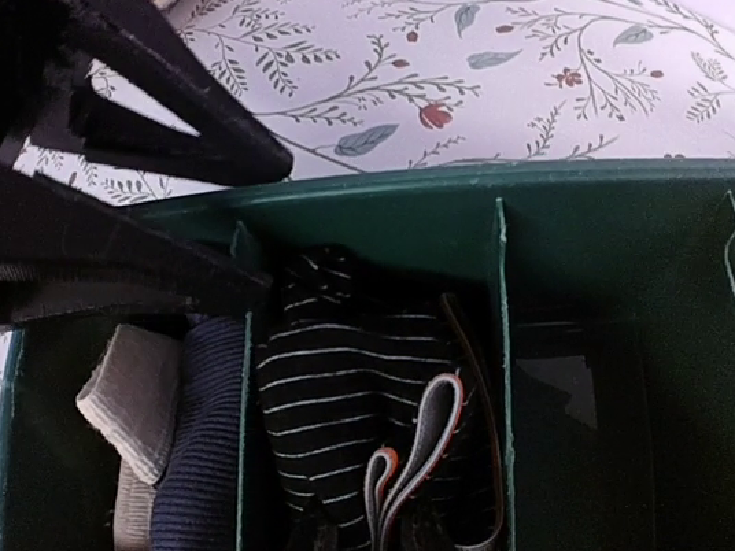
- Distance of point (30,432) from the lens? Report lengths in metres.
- 0.100 m
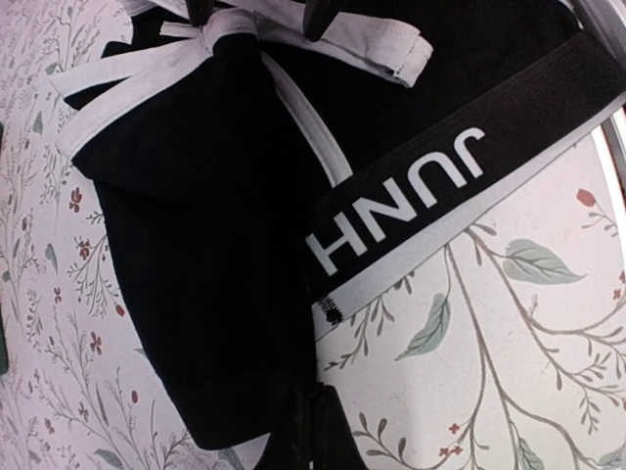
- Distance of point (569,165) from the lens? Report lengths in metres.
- 0.096 m
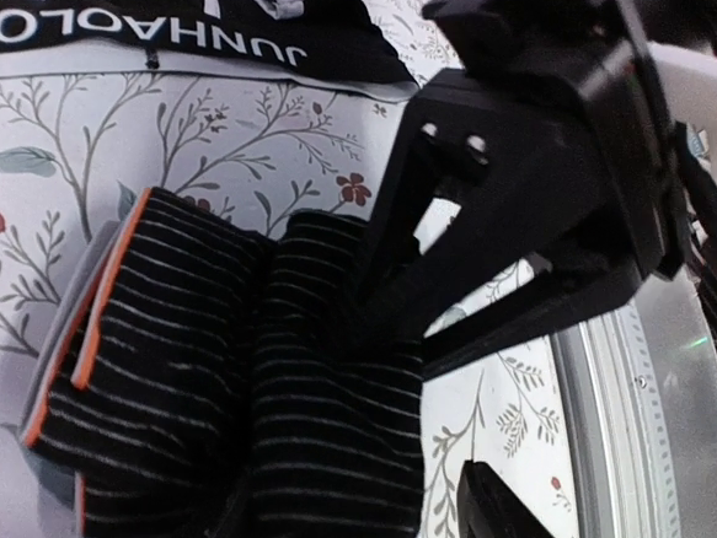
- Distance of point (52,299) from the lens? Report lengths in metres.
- 0.094 m
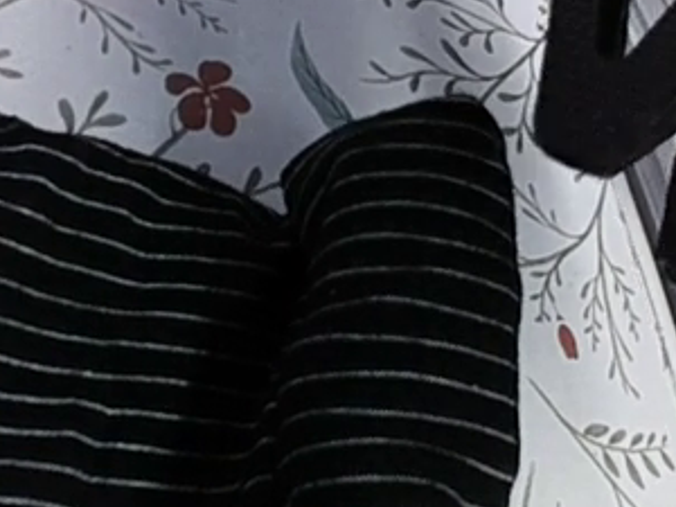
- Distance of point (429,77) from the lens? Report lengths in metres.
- 0.187 m
